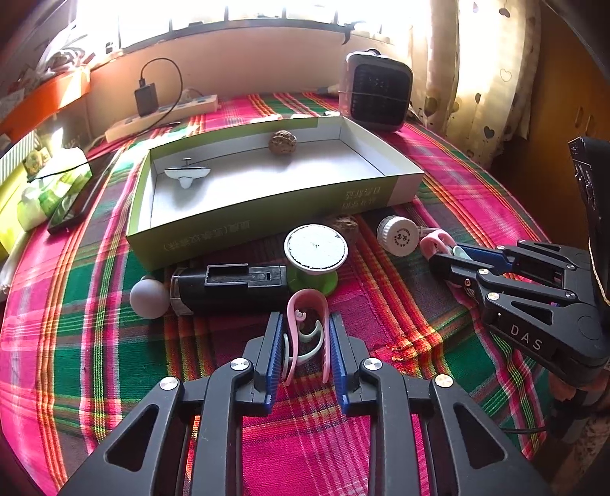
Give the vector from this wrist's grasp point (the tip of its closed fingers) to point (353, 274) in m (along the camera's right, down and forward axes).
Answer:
(0.033, -0.025, 0.023)

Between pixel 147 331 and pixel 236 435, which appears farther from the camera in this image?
pixel 147 331

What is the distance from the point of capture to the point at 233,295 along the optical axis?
0.384 feet

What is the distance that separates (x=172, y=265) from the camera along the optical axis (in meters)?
0.147

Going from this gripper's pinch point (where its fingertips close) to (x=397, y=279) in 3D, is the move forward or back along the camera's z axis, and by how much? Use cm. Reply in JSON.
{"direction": "forward", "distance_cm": 2.3}

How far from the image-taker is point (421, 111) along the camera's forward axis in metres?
0.432

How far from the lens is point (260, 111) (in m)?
0.368

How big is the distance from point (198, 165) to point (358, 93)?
0.250 metres

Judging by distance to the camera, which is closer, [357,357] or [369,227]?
[357,357]

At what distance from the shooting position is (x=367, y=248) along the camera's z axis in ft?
0.555

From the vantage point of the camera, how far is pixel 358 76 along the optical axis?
26.2 cm

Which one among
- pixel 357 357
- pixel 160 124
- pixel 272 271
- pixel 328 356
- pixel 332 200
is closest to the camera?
pixel 357 357

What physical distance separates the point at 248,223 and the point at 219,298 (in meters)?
0.057

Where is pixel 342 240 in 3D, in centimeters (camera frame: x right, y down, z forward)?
(2.1, -1.0, 12.9)

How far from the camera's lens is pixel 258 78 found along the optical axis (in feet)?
1.478

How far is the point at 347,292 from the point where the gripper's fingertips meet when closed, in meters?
0.033

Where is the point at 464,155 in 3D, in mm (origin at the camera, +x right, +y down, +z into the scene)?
(311, -202, 346)

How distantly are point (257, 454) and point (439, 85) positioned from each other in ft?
2.116

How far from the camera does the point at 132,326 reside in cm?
11.6

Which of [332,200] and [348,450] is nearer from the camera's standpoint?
[348,450]

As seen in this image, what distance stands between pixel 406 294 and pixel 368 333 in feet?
0.134

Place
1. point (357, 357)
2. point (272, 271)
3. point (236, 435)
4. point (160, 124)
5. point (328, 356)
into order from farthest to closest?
1. point (160, 124)
2. point (272, 271)
3. point (328, 356)
4. point (357, 357)
5. point (236, 435)

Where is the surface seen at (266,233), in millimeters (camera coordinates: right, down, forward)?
(-27, -18, 165)

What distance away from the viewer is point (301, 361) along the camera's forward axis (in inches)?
4.19

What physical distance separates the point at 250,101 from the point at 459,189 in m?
0.455

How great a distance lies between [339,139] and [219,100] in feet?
1.184

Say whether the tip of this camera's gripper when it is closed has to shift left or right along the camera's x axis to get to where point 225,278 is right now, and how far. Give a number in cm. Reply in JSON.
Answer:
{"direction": "left", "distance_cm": 4.2}
